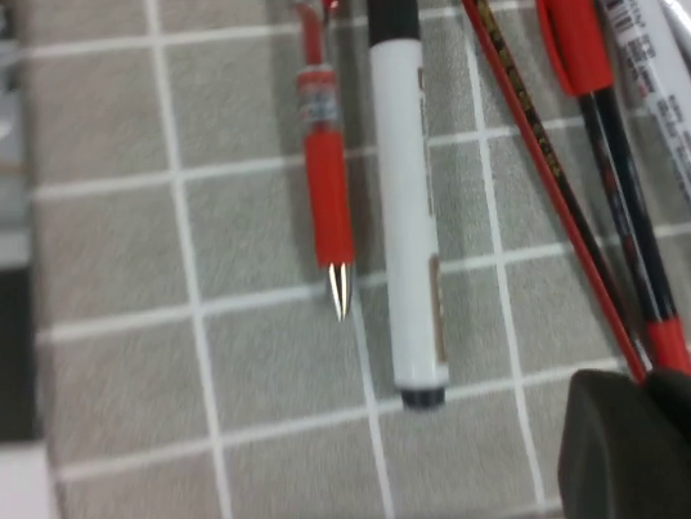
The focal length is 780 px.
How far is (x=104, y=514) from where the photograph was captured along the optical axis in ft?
0.738

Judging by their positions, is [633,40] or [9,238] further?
[633,40]

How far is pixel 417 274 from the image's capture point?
22.7cm

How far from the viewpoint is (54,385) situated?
0.733 feet

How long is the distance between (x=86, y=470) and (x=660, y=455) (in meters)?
0.184

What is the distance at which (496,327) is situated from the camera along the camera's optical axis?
24.7 cm

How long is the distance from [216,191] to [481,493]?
0.124 m

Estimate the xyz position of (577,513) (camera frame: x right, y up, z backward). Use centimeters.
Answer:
(3.2, -3.5, -10.8)

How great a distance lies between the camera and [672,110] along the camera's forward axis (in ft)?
0.806

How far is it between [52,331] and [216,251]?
0.052 metres

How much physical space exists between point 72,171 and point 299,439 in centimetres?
10.4

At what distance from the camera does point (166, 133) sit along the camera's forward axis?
0.232 metres

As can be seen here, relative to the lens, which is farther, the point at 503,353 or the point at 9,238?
the point at 503,353

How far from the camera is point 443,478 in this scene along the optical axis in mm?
243

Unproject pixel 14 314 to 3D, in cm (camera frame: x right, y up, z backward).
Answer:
(-9.3, -1.6, -21.9)

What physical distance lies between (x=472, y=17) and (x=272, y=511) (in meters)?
0.164

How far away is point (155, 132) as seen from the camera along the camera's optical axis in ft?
0.758

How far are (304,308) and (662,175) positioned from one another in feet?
0.409

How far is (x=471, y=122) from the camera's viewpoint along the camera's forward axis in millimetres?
248

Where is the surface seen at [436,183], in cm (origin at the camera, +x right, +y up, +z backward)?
(2.9, 2.4, -24.6)
